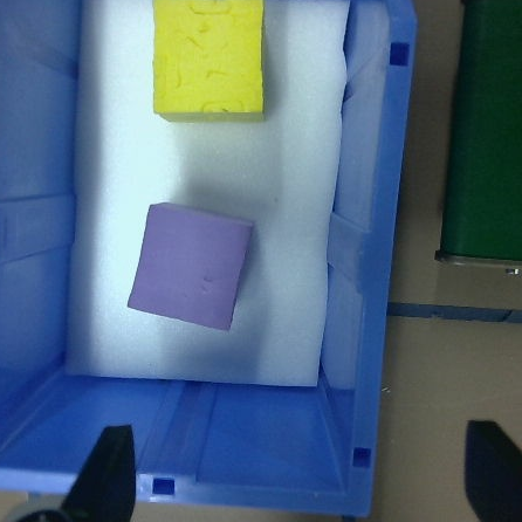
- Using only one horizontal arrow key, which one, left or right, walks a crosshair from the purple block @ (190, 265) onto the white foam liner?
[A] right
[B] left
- [A] right
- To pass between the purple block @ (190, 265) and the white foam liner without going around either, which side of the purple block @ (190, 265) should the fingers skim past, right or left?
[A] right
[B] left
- [A] right
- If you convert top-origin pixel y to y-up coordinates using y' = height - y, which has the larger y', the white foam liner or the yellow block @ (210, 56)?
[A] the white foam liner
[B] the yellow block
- [B] the yellow block
